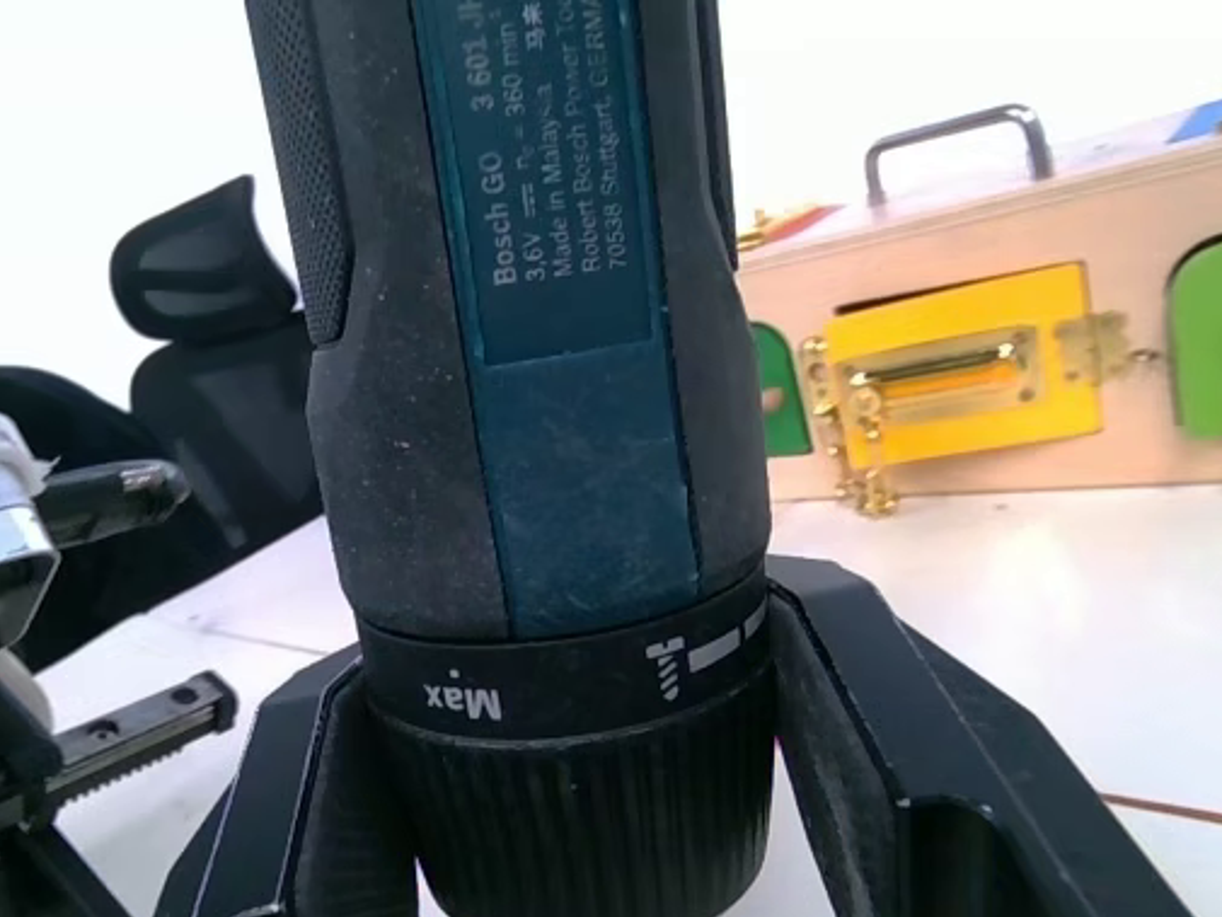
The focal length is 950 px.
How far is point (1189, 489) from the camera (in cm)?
36.8
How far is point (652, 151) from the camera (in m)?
0.07
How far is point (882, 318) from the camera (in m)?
0.36
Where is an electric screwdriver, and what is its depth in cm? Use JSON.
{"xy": [506, 168], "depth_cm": 6.3}
